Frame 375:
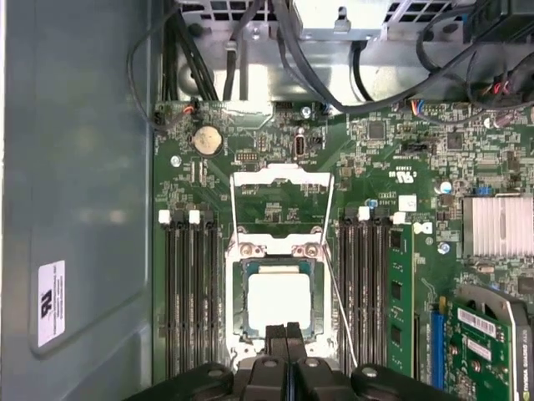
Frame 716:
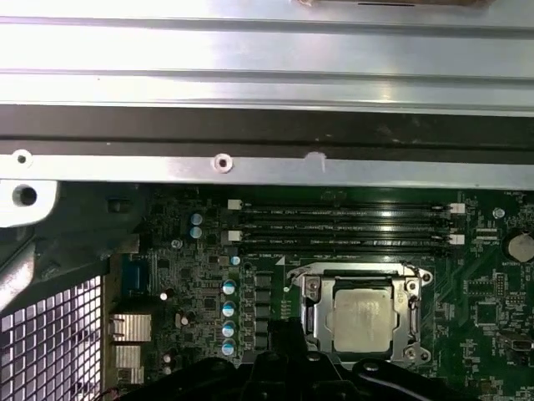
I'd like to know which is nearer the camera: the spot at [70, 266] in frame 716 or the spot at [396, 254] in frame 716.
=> The spot at [70, 266] in frame 716.
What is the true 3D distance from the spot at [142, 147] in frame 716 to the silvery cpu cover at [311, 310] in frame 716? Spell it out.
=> One hundred eighty millimetres.
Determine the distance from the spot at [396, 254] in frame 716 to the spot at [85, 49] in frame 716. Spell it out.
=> Two hundred seventy-seven millimetres.
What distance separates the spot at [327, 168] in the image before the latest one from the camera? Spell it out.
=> Two hundred forty-one millimetres.
